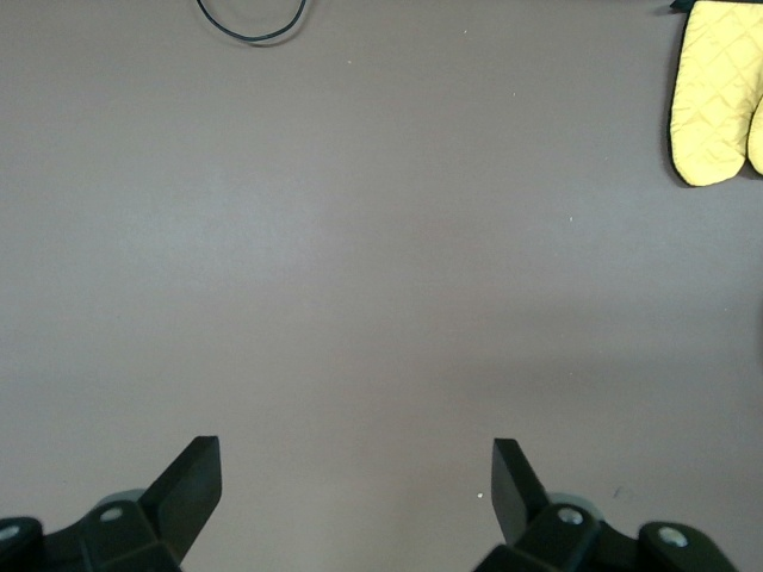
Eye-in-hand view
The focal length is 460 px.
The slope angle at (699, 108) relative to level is 6°.
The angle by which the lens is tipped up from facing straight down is 3°.
